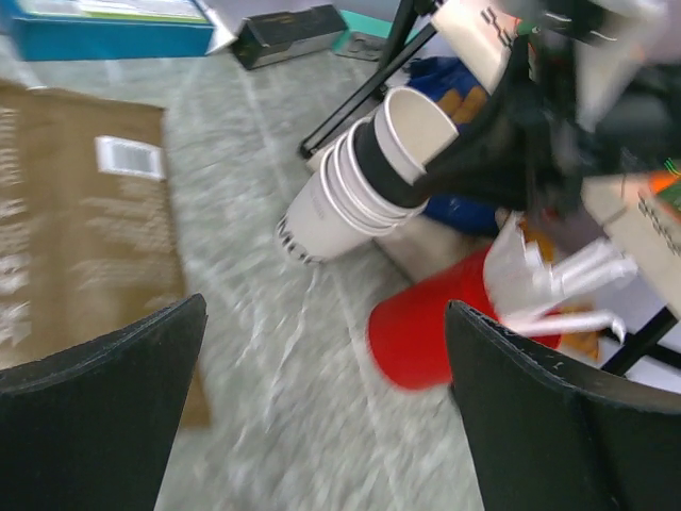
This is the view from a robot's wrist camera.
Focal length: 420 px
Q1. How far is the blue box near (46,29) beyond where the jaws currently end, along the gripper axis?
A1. 0.282 m

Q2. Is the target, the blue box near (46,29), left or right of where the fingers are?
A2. Left

